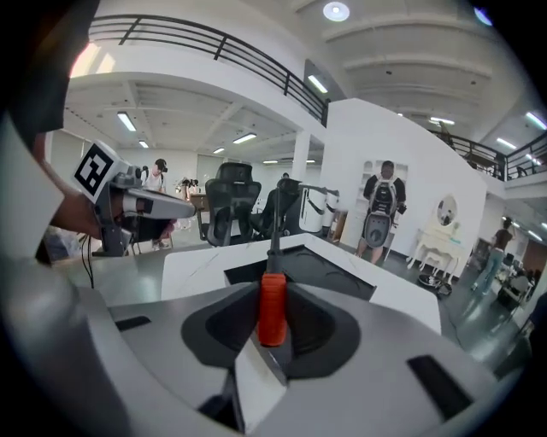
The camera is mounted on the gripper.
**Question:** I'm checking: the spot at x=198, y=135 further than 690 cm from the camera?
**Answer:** no

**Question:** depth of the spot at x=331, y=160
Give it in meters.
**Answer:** 2.986 m

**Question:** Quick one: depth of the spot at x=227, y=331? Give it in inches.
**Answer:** 2.6 in

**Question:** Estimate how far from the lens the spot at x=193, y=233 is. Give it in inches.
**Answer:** 99.9 in

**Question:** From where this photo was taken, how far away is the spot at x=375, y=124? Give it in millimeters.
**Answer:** 2085 mm

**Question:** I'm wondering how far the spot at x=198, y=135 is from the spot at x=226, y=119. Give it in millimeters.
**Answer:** 1775 mm

